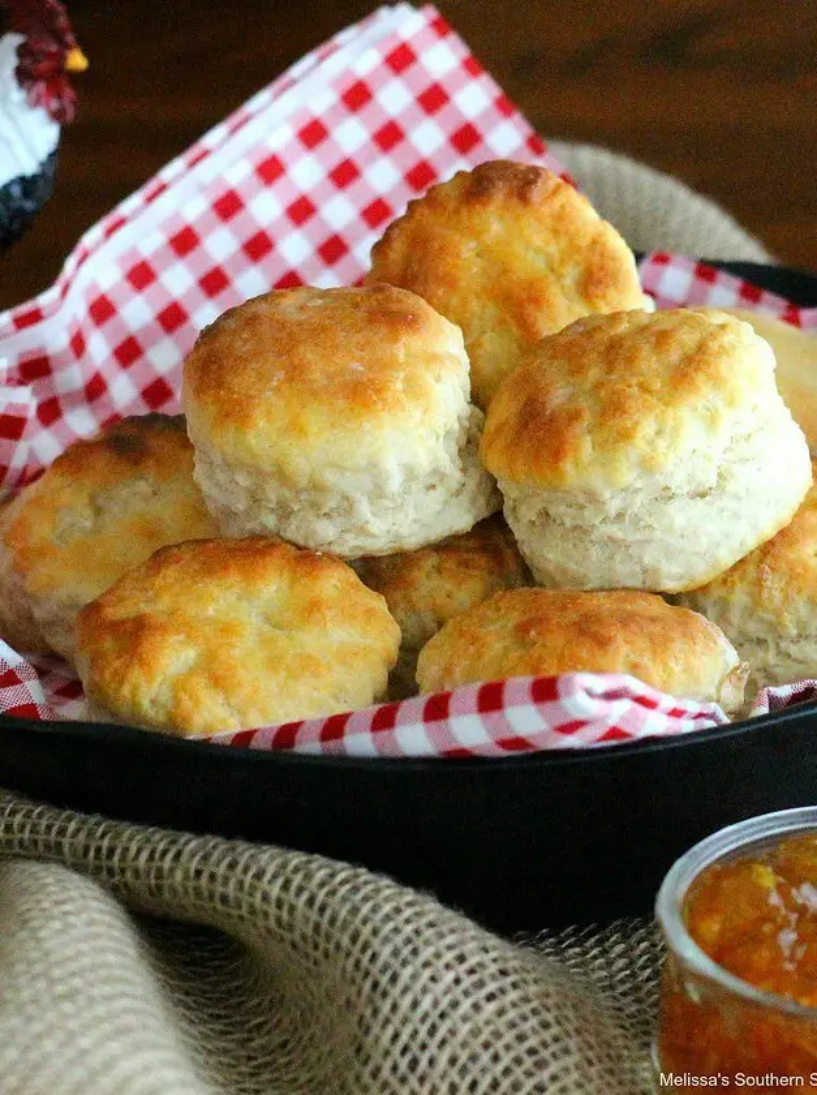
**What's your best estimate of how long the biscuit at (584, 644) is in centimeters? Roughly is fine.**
6 cm or so.

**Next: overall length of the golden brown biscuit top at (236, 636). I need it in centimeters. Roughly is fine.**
close to 7 cm

